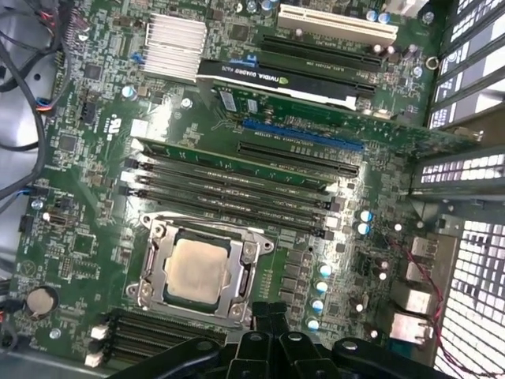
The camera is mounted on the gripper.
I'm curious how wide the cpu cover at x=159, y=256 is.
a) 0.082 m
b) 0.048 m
a)
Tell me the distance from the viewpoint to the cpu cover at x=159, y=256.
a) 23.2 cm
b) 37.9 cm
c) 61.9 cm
a)
